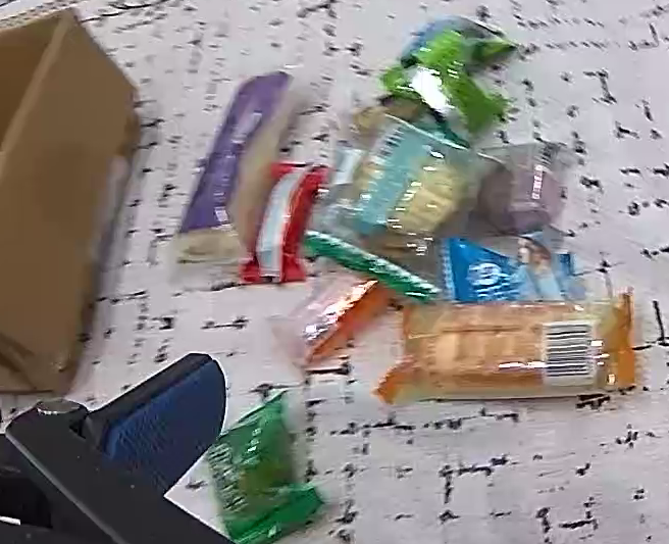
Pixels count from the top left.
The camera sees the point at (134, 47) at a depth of 52.6 cm.
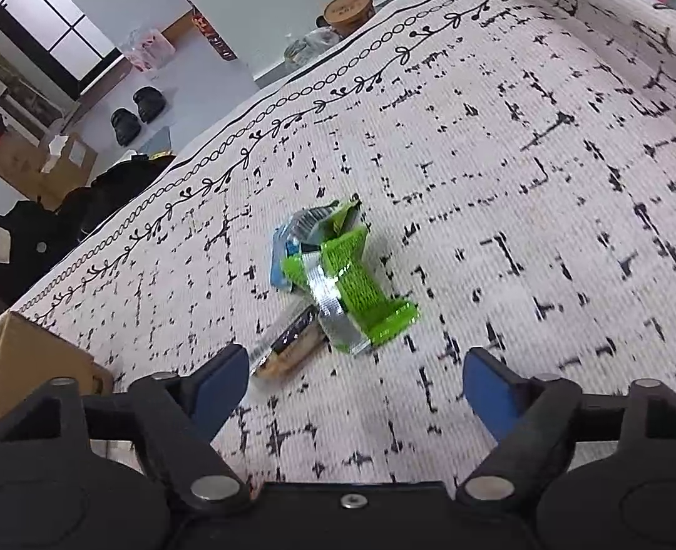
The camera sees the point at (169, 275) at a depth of 33.1 cm.
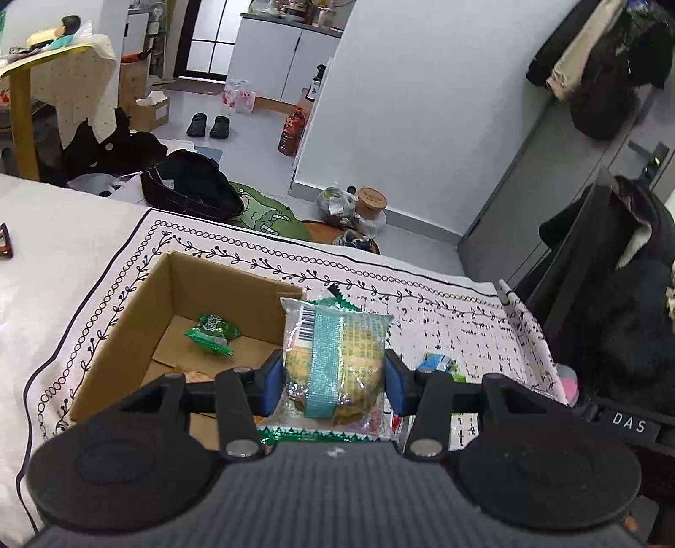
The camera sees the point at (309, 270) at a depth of 45.8 cm.
